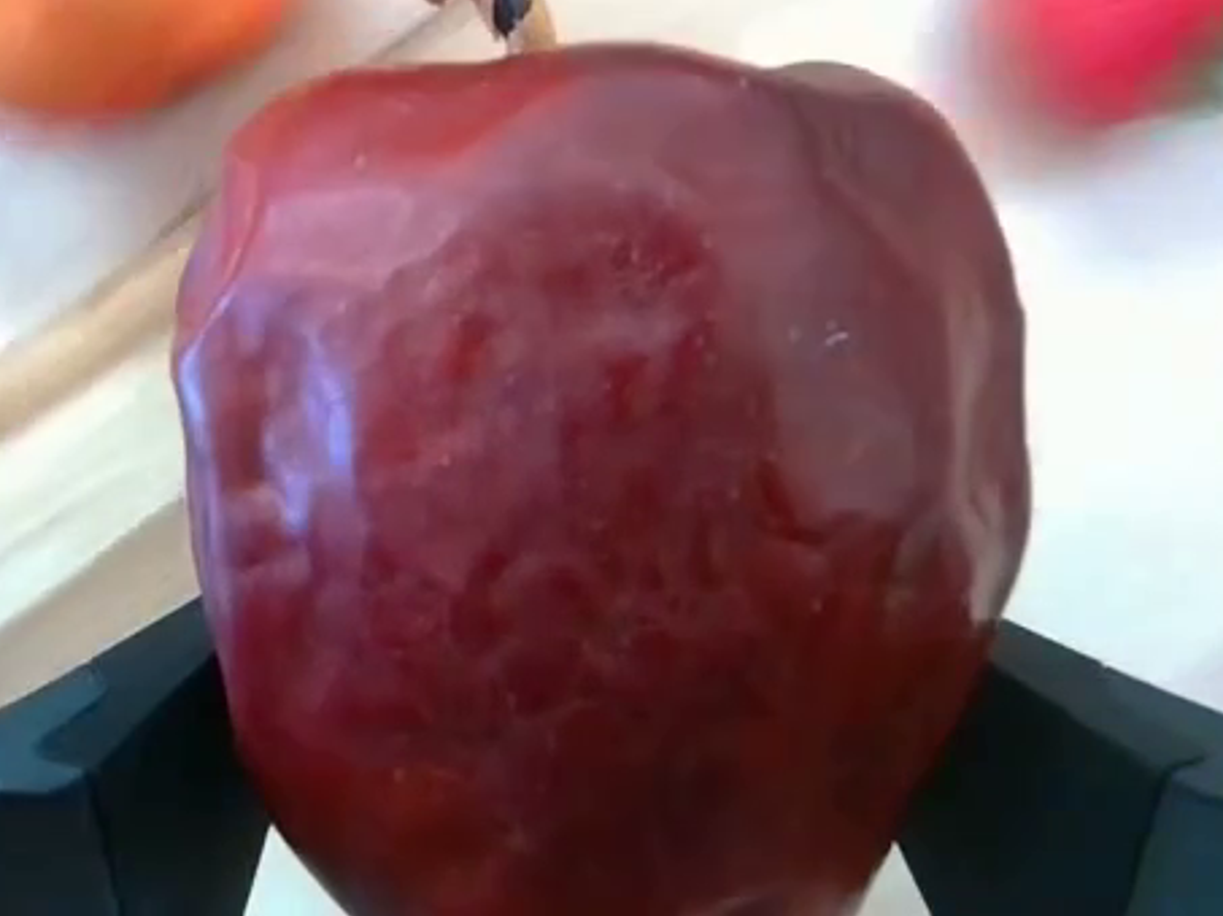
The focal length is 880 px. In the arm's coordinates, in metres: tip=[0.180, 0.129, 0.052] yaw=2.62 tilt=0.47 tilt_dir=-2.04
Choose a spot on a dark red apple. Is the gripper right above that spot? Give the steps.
Dark red apple: at (603, 460)
Going straight down, the gripper lands at: (568, 593)
Gap right in the image ≈ -0.001 m
Gap up in the image ≈ 0.011 m
Image right, in the arm's axes = (cos(yaw), sin(yaw)) = (cos(2.62), sin(2.62)) = (-0.867, 0.498)
Image up, in the arm's axes = (-sin(yaw), cos(yaw)) = (-0.498, -0.867)
Move = gap right × image right + gap up × image up = -0.001 × (-0.867, 0.498) + 0.011 × (-0.498, -0.867) = (-0.005, -0.010) m
Target = tip + move = (0.180, 0.129) + (-0.005, -0.010) = (0.175, 0.119) m
Length of the move = √((-0.005)² + (-0.010)²) = 0.011 m
Lined up (within 0.02 m)? 0.011 < 0.02, so yes
